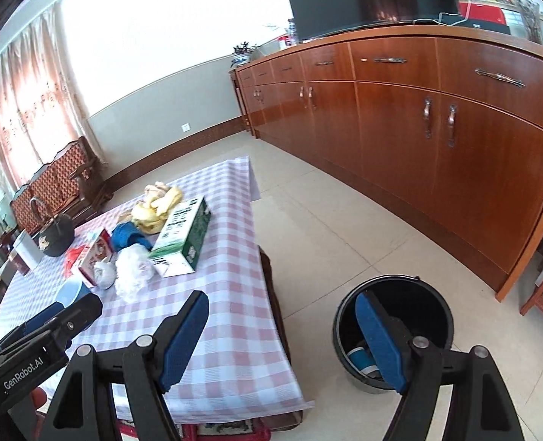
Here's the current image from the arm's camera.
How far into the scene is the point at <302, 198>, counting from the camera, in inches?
46.9 inches
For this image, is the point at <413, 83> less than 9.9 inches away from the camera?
no
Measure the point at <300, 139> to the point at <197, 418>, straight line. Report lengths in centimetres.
148.2 centimetres
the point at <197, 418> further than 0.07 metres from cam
yes
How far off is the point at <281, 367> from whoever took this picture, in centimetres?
17.3 centimetres
